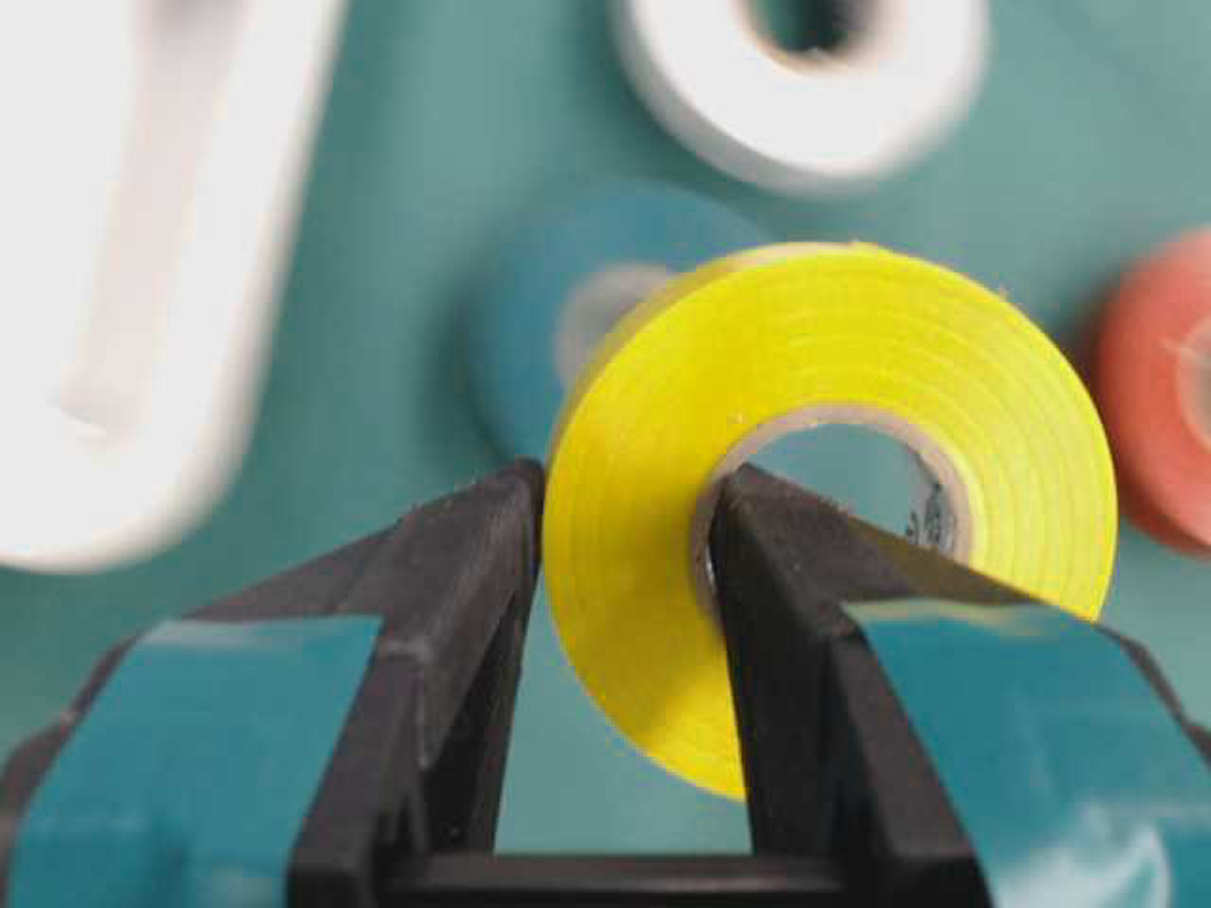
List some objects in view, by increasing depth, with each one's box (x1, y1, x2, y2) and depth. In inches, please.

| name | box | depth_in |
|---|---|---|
| white plastic tray | [0, 0, 342, 571] | 9.7 |
| blue tape roll | [469, 182, 770, 458] | 9.8 |
| white tape roll | [617, 0, 988, 193] | 10.0 |
| red tape roll | [1094, 229, 1211, 556] | 10.5 |

